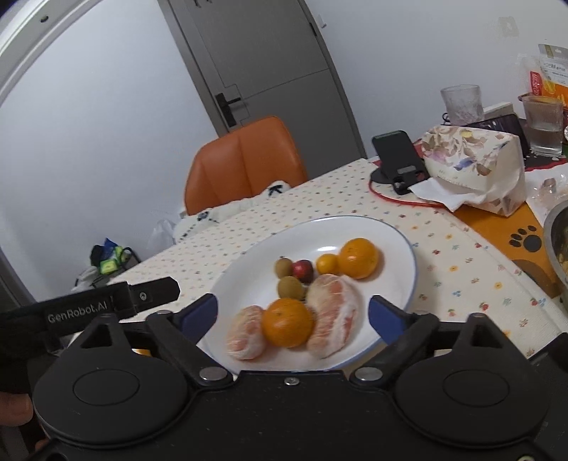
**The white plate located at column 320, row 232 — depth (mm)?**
~308 millimeters

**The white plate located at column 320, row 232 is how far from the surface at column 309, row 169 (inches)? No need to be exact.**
~61 inches

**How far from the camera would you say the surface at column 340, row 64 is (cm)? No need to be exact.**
~140 centimeters

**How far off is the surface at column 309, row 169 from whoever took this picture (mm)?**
~1793 millimeters

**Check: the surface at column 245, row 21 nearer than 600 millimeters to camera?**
Nope

